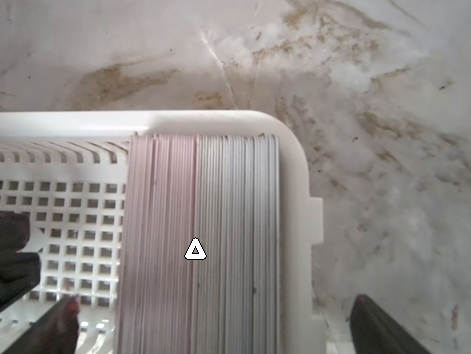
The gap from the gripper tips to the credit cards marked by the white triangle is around 25 mm.
